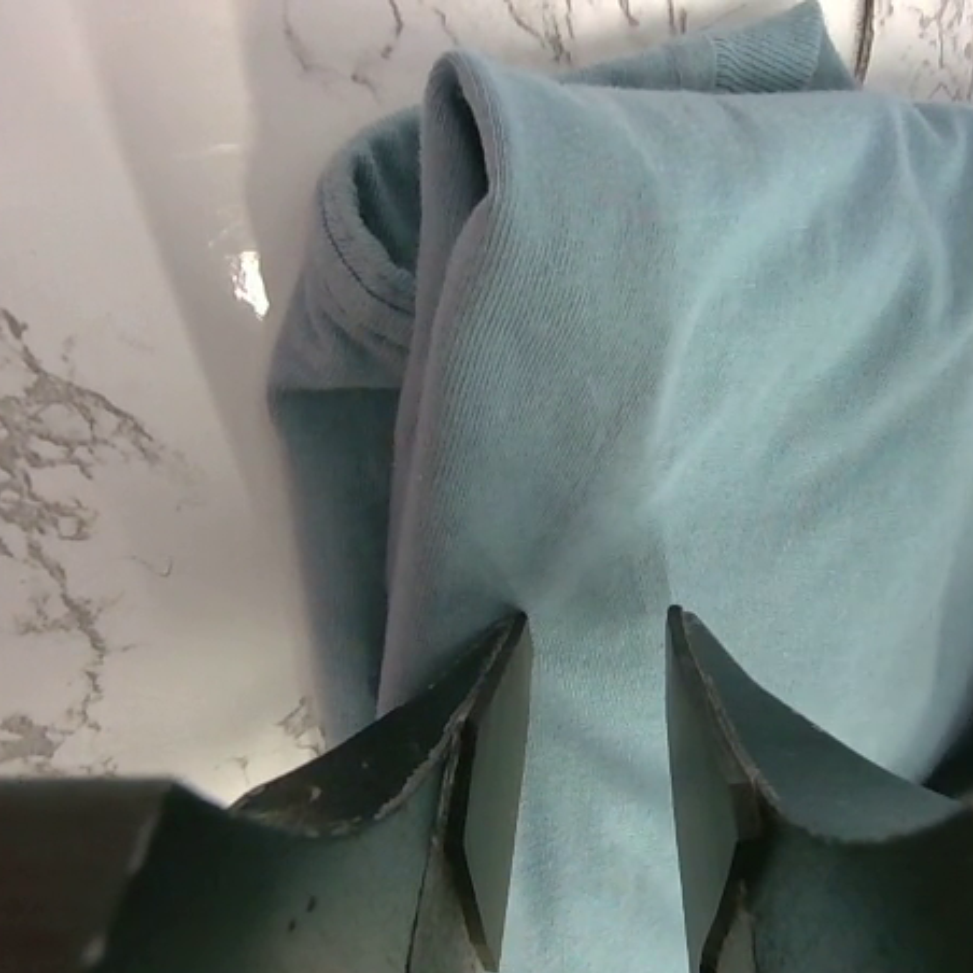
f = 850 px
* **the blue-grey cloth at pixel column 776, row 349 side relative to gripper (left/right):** right
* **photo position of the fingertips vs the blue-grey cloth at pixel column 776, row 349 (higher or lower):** lower
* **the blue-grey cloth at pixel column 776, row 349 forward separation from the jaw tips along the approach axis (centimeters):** 2.8
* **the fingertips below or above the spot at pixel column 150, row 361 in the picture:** below
